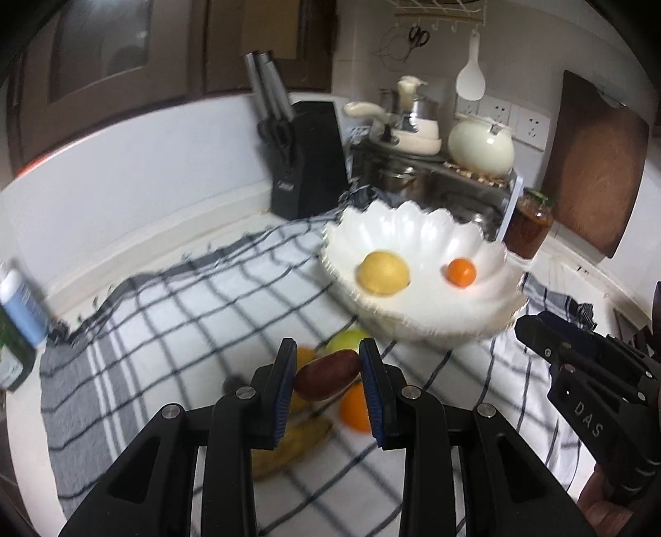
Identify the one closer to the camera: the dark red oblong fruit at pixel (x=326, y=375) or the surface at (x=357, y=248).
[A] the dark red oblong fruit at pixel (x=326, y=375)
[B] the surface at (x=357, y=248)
[A]
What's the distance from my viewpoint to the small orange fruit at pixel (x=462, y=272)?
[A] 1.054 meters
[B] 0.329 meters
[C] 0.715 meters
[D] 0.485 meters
[B]
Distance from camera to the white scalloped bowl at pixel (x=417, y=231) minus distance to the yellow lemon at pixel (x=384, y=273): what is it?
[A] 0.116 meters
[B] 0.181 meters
[A]
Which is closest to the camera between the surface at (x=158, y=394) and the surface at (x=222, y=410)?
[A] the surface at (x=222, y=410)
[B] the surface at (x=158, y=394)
[A]
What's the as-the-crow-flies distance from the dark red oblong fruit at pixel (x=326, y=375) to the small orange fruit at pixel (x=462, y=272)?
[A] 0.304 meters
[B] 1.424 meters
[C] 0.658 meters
[A]
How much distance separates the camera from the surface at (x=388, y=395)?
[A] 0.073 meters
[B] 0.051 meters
[A]
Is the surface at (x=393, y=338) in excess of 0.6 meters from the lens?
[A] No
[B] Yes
[A]
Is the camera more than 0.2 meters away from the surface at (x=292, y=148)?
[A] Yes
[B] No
[A]
